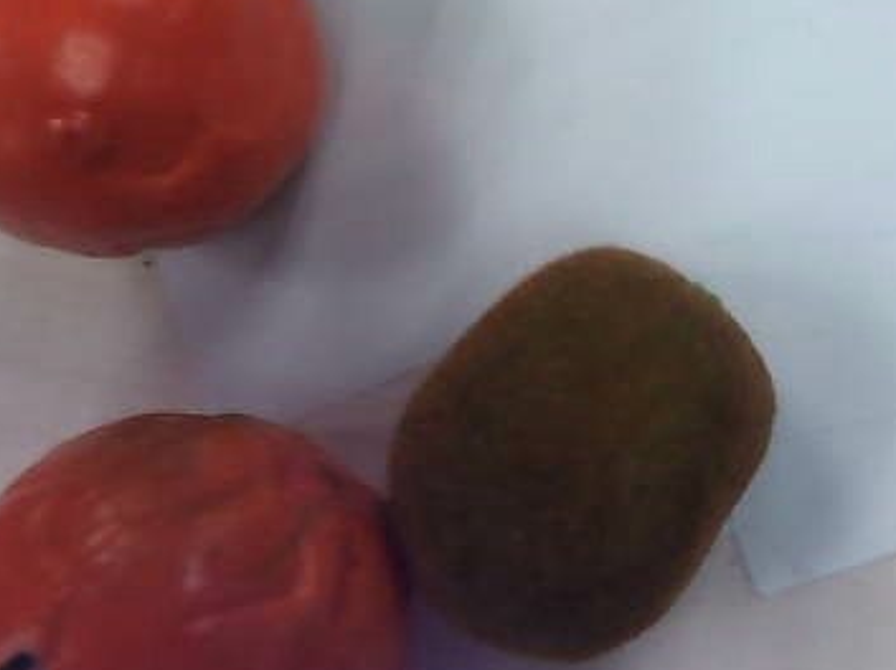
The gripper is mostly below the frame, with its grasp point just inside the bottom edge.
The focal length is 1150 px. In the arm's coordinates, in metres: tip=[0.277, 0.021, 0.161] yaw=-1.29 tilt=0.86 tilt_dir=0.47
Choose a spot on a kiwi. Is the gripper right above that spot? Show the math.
Kiwi: at (582, 450)
Spot straight below the gripper: (711, 607)
Gap right in the image: about -0.014 m
Gap up in the image: about 0.025 m
Image right, in the arm's axes = (cos(yaw), sin(yaw)) = (cos(-1.29), sin(-1.29)) = (0.277, -0.961)
Image up, in the arm's axes = (-sin(yaw), cos(yaw)) = (0.961, 0.277)
Move = gap right * image right + gap up * image up = -0.014 * (0.277, -0.961) + 0.025 * (0.961, 0.277) = (0.020, 0.020) m
New position = tip + move = (0.277, 0.021) + (0.020, 0.020) = (0.297, 0.041) m
Length of the move = sqrt(0.020^2 + 0.020^2) = 0.028 m
Lined up (within 0.02 m)? 0.028 >= 0.02, so no
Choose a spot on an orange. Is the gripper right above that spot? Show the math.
Orange: at (171, 612)
Spot straight below the gripper: (711, 607)
Gap right in the image: about -0.070 m
Gap up in the image: about 0.000 m
Image right, in the arm's axes = (cos(yaw), sin(yaw)) = (cos(-1.29), sin(-1.29)) = (0.277, -0.961)
Image up, in the arm's axes = (-sin(yaw), cos(yaw)) = (0.961, 0.277)
Move = gap right * image right + gap up * image up = -0.070 * (0.277, -0.961) + 0.000 * (0.961, 0.277) = (-0.019, 0.067) m
New position = tip + move = (0.277, 0.021) + (-0.019, 0.067) = (0.258, 0.088) m
Length of the move = sqrt((-0.019)^2 + 0.067^2) = 0.070 m
Lined up (within 0.02 m)? 0.070 >= 0.02, so no
